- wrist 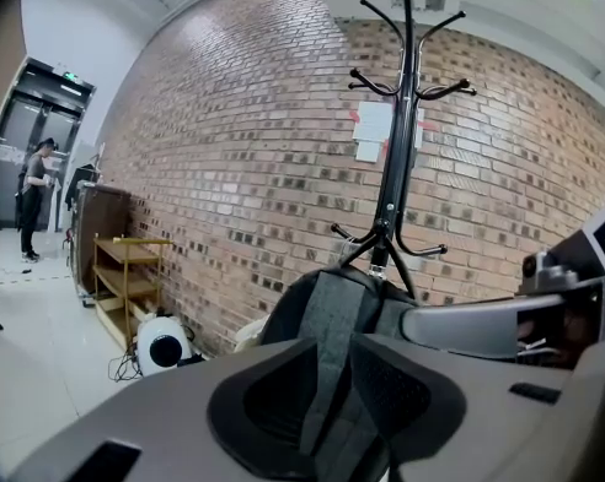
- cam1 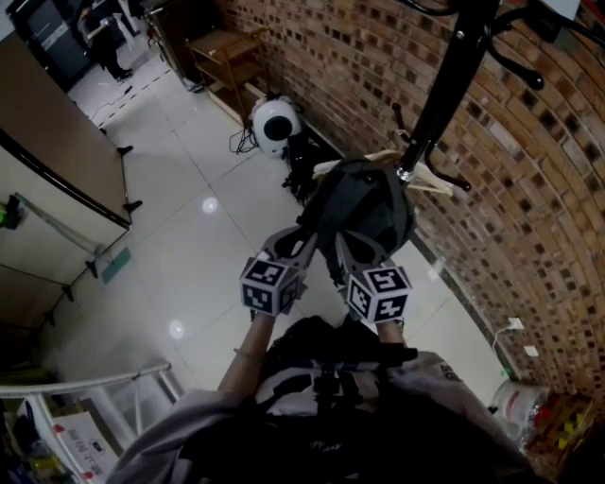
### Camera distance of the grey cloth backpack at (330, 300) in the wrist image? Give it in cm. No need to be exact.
Approximately 23 cm

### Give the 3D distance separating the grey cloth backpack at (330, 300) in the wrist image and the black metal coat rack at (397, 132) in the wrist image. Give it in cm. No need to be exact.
Approximately 34 cm

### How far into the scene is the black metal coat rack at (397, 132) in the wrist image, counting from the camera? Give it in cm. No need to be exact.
Approximately 31 cm

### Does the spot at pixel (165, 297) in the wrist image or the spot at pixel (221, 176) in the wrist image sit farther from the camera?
The spot at pixel (165, 297) in the wrist image

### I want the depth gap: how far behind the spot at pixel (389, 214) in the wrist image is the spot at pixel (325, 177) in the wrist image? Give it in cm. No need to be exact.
Approximately 47 cm

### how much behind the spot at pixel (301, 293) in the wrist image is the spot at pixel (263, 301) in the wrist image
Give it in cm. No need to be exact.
Approximately 62 cm

